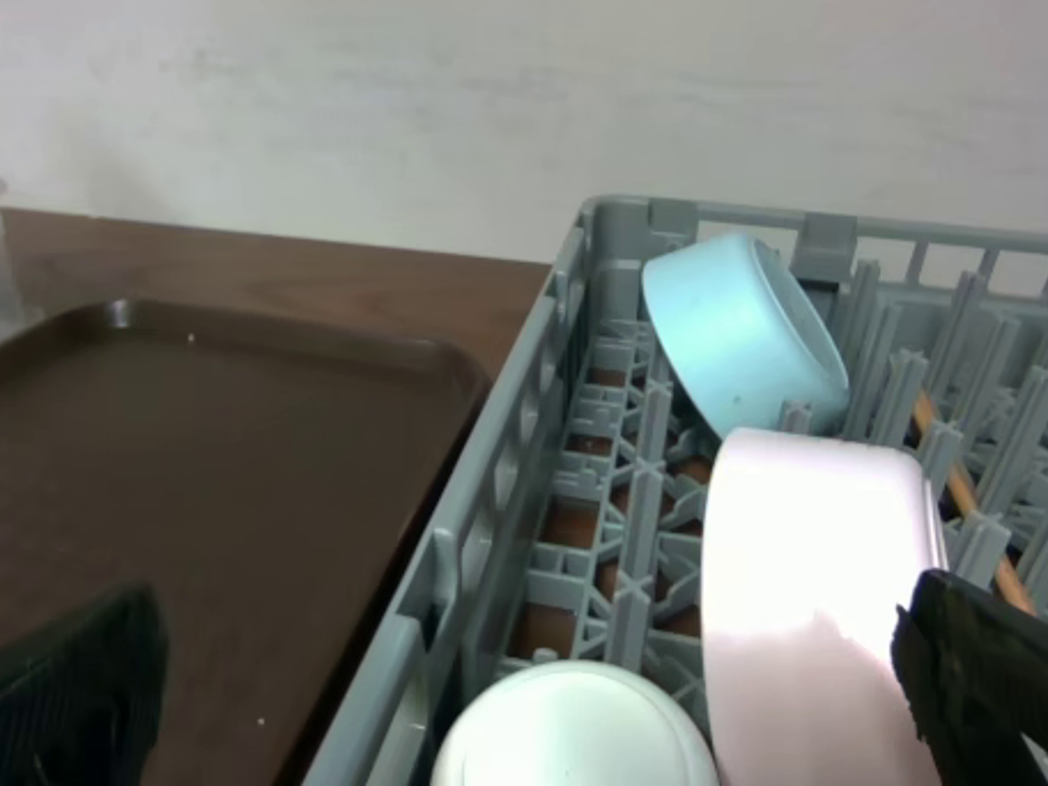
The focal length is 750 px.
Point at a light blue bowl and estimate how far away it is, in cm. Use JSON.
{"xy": [738, 325], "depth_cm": 31.6}
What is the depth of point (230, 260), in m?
0.62
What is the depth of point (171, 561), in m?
0.33
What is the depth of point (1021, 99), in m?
0.49
